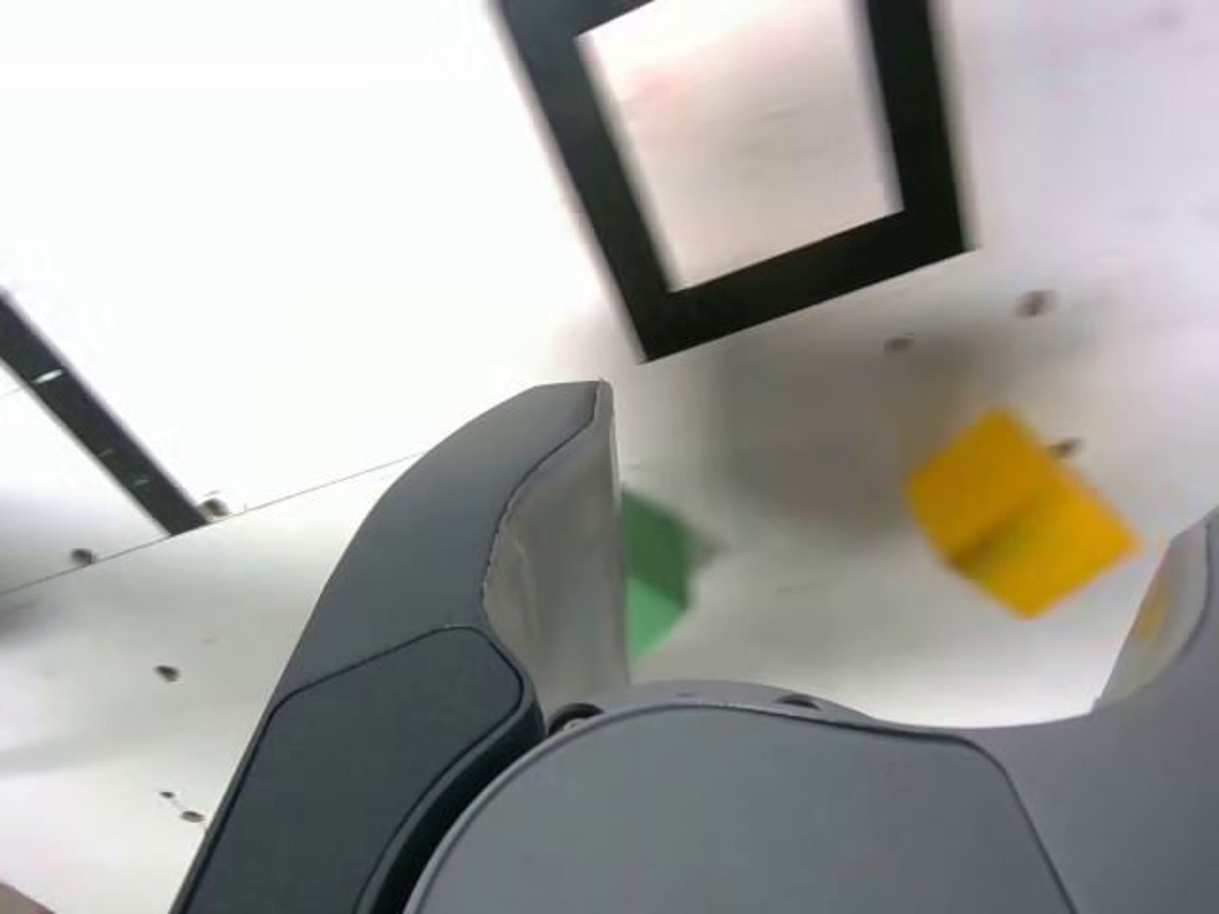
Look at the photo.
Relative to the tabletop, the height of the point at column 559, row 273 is 0.00 m.
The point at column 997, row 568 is 0.04 m above the tabletop.
